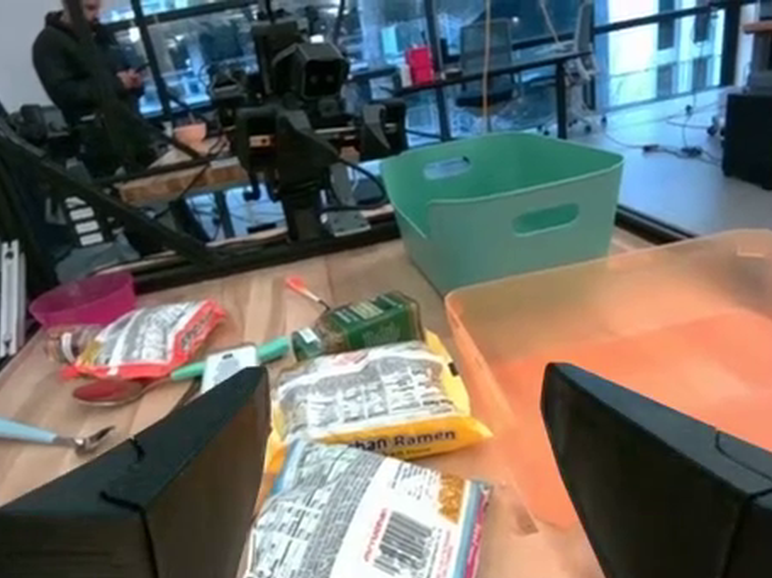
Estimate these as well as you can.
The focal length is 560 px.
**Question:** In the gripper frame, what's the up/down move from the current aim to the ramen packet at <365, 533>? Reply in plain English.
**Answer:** Go 5.1 inches down.

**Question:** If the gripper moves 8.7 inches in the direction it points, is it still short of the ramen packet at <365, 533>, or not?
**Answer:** No

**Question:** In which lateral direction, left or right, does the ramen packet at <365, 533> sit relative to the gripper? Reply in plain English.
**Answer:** Left, I think.

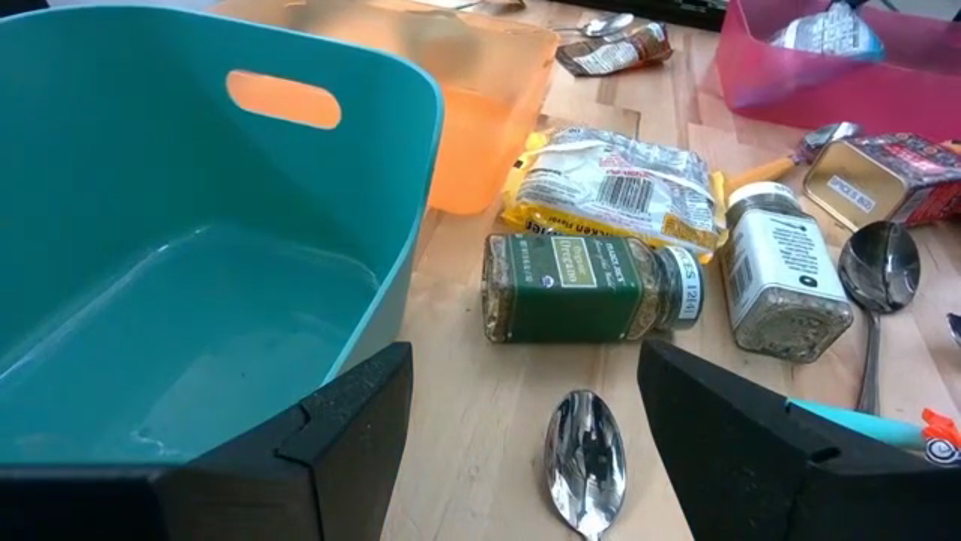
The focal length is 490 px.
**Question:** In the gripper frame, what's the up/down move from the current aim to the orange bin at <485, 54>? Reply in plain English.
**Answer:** Go 3.6 inches up.

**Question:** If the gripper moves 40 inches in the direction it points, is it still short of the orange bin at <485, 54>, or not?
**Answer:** No

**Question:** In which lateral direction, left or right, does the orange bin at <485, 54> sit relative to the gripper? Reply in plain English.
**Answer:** Left, I think.

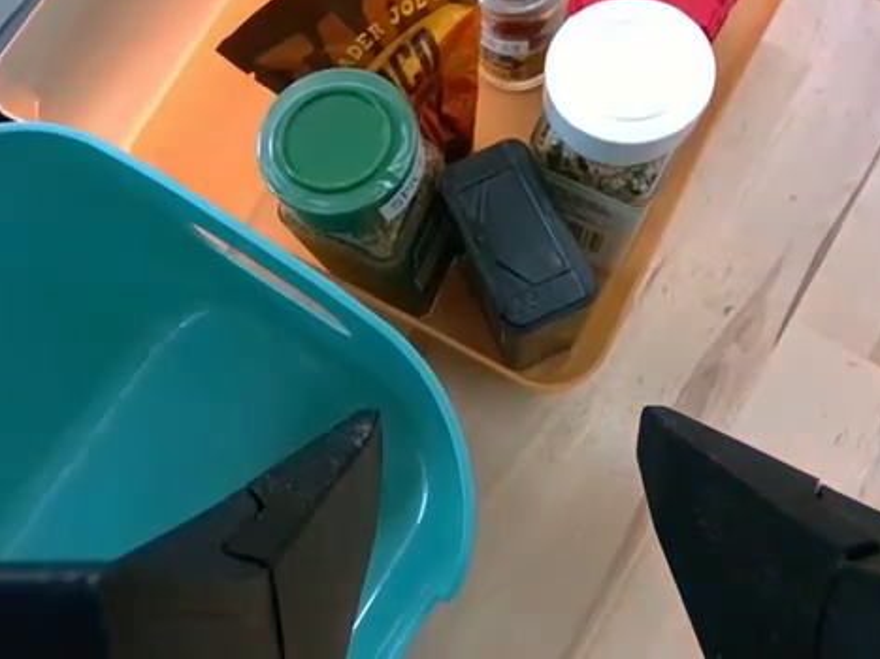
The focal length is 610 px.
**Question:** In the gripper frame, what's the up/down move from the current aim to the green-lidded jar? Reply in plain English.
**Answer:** Go 1.6 inches up.

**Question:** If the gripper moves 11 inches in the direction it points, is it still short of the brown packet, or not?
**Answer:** No

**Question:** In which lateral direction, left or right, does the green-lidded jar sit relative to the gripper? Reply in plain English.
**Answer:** Left, I think.

